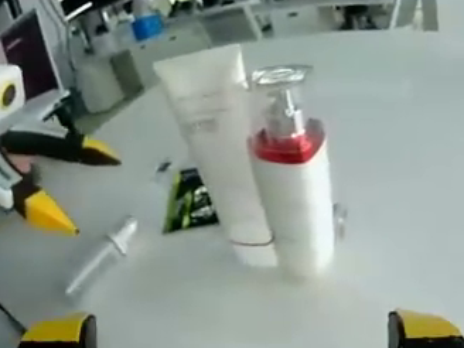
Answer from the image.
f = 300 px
**What is the distance between the camera and the small white bottle located at 289,143? In m, please.**
0.172

**Give me the width of the small white bottle located at 289,143, please. In m, please.**
0.047

